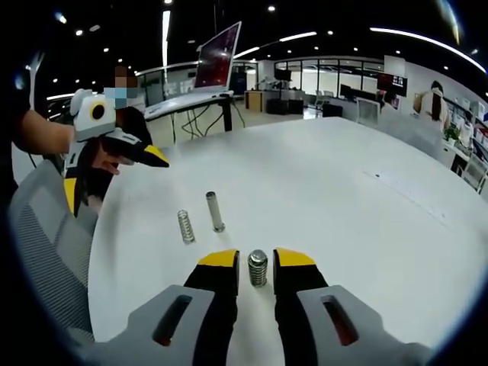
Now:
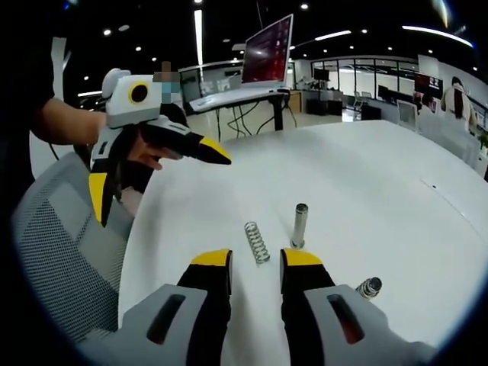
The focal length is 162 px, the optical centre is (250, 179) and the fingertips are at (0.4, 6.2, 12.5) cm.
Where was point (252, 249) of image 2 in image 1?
[182, 232]
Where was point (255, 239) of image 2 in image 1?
[184, 225]
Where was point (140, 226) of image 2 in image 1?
[103, 224]
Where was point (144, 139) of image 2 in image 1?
[104, 149]
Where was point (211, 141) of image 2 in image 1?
[153, 148]
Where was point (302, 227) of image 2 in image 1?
[216, 211]
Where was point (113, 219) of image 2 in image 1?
[82, 219]
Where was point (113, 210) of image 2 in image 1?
[81, 211]
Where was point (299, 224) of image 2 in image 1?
[212, 209]
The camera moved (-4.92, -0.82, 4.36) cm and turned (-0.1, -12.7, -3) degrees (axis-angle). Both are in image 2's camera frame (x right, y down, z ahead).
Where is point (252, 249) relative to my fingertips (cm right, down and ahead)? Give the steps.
In image 1: (182, 232)
Lens distortion: too large to triangulate
Depth by eye ≈ 16.6 cm
Right of the camera ≈ 0.2 cm
Down from the camera ≈ 7.7 cm
From the fingertips = (right, down, depth) - fingertips = (0.2, 7.7, 16.6) - (0.4, 6.2, 12.5) = (-0.2, 1.5, 4.1) cm
Between the fingers? no
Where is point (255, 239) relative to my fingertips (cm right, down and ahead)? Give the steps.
In image 1: (184, 225)
Lens distortion: too large to triangulate
Depth by eye ≈ 17.0 cm
Right of the camera ≈ 0.5 cm
Down from the camera ≈ 6.7 cm
From the fingertips = (right, down, depth) - fingertips = (0.5, 6.7, 17.0) - (0.4, 6.2, 12.5) = (0.1, 0.5, 4.5) cm
Between the fingers? no
